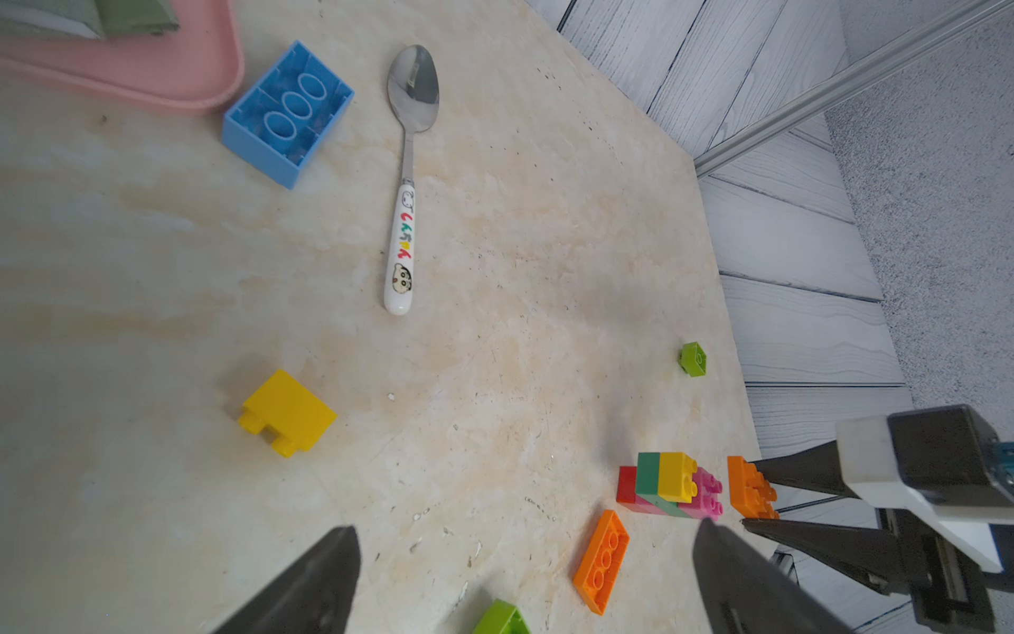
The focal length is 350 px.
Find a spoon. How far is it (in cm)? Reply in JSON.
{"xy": [413, 91], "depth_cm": 24.4}
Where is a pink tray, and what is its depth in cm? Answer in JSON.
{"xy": [177, 71], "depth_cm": 16.2}
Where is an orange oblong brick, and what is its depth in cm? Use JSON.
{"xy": [751, 492], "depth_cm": 22.6}
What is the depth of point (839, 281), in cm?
60.9
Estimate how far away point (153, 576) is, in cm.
12.8
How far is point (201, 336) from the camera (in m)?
0.151
